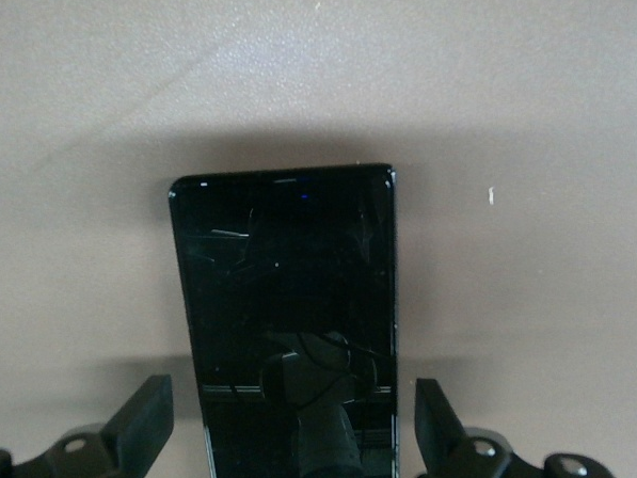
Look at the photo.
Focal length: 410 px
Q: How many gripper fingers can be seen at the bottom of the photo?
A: There are two gripper fingers.
Q: how far between the phone near 285,289 and the point at 299,421
Tell me briefly.
A: Close to 4.9 cm.
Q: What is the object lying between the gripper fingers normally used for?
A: Making calls and using apps
Q: Where along the depth axis is the phone near 285,289, counting from the camera? Answer in a sentence.
A: Its depth is about 13.0 cm.
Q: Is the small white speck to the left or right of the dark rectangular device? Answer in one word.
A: Right
